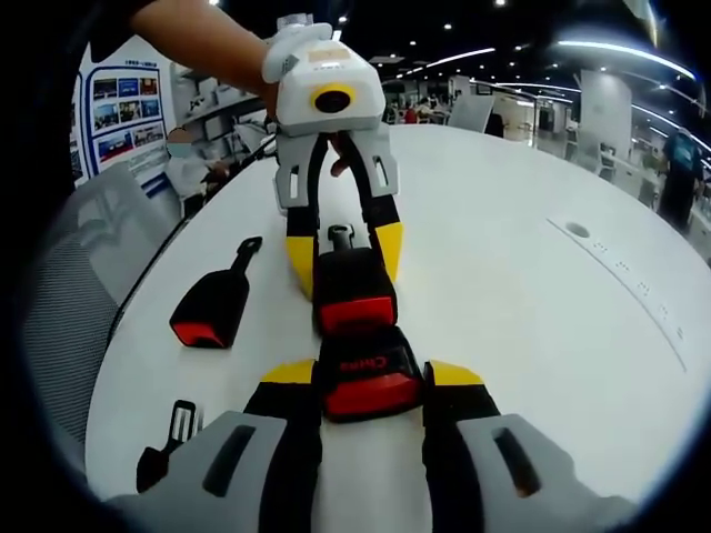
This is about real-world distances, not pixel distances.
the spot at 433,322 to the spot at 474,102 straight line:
159.5 centimeters
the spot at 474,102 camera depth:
112.7 centimeters
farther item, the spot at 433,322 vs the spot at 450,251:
the spot at 450,251
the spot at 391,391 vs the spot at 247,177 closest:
the spot at 391,391
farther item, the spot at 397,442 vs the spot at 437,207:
the spot at 437,207
